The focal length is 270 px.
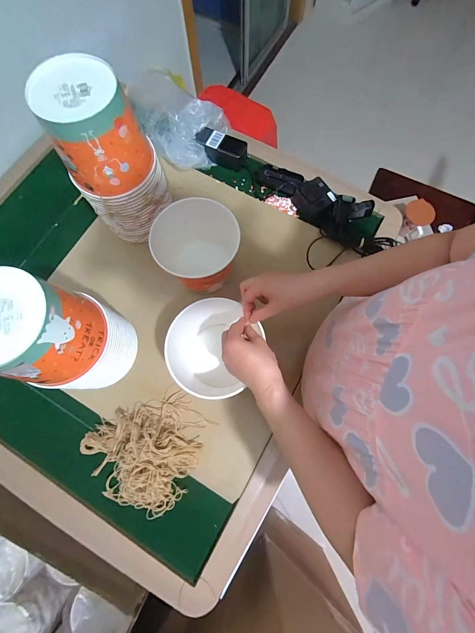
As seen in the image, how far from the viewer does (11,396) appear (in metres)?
0.530

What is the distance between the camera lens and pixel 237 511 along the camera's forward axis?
0.500 m

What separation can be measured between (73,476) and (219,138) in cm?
79.3

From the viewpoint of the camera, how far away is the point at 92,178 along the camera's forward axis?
0.459m

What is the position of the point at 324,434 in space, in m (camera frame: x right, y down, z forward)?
(0.105, 0.143, 0.333)

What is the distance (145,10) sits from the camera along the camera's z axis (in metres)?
1.252

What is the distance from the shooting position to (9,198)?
2.198 ft

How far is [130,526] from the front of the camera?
0.495 meters

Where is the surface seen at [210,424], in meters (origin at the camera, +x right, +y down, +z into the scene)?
(-0.053, 0.211, 0.536)

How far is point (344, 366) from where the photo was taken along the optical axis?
367 millimetres

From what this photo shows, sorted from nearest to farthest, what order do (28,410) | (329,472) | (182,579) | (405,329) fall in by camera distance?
(405,329)
(329,472)
(182,579)
(28,410)

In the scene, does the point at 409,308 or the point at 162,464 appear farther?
the point at 162,464

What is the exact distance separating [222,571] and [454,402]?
505 mm

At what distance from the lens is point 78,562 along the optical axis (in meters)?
0.561

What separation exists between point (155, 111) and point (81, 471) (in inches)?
31.59

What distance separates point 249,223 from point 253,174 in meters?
0.148

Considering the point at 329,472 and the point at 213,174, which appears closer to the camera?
the point at 329,472

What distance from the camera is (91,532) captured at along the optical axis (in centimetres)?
48.9

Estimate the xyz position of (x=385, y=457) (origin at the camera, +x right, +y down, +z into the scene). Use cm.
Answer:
(12.6, 12.1, 23.4)

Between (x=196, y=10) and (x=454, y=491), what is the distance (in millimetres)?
2971

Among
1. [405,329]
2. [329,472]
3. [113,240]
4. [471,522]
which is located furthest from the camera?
[113,240]

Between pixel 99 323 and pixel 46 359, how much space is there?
0.330ft

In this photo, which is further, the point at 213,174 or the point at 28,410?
the point at 213,174
